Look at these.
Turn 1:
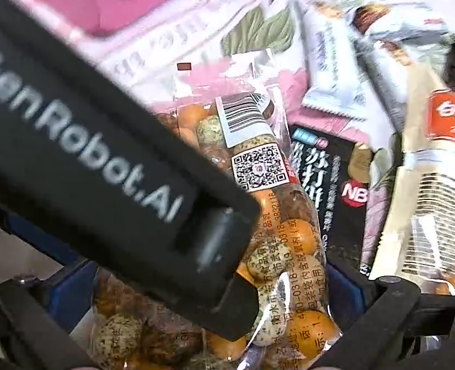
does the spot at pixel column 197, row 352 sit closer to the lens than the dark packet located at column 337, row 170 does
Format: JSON {"estimate": true}
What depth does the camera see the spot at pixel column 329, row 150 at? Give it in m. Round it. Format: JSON {"estimate_m": 0.26}
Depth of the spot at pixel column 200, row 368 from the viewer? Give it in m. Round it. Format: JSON {"estimate_m": 0.13}
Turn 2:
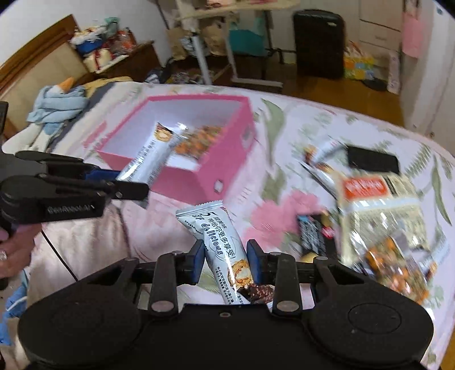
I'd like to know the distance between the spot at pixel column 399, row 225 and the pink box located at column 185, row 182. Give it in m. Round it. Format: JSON {"estimate_m": 0.34}
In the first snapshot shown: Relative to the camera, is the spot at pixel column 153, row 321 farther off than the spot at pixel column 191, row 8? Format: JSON {"estimate": false}
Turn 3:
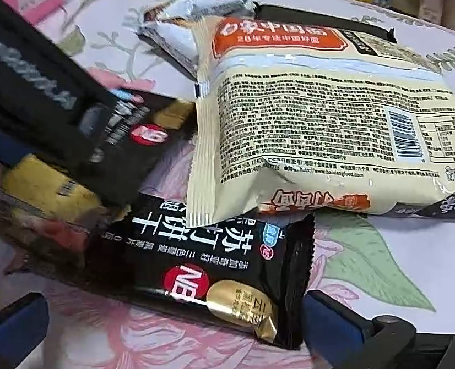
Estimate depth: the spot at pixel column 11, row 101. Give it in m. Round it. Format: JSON {"estimate_m": 0.08}
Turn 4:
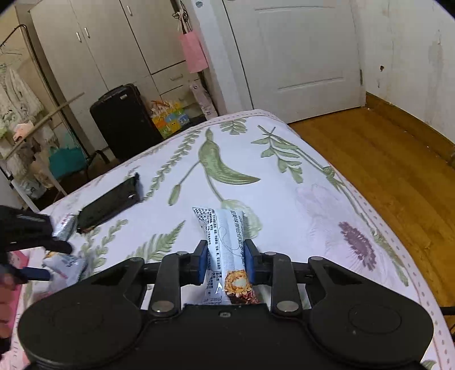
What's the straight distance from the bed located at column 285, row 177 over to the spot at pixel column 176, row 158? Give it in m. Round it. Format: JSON {"estimate_m": 0.17}
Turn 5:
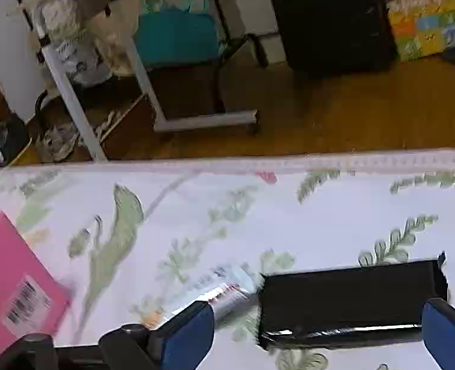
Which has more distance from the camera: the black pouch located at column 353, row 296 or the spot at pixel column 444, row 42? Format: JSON {"estimate": "spot at pixel column 444, row 42"}
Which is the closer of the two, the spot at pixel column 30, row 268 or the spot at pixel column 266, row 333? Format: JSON {"estimate": "spot at pixel column 266, row 333"}
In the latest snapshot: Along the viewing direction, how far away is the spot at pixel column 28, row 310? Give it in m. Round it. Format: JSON {"estimate_m": 0.34}
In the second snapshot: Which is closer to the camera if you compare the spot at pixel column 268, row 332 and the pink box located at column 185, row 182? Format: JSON {"estimate": "spot at pixel column 268, row 332"}
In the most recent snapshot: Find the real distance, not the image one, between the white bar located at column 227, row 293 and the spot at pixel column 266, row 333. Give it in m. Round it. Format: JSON {"estimate_m": 0.05}
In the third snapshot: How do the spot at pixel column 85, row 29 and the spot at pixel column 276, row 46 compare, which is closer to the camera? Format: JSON {"estimate": "spot at pixel column 276, row 46"}
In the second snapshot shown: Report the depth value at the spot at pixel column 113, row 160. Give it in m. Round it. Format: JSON {"estimate_m": 0.39}
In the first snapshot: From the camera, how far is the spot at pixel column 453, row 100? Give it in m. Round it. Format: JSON {"estimate_m": 0.26}
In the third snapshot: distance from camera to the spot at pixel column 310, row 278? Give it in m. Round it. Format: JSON {"estimate_m": 0.17}
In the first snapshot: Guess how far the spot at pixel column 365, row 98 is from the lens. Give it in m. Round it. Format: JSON {"estimate_m": 0.30}
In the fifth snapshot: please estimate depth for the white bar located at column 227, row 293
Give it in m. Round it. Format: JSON {"estimate_m": 0.30}
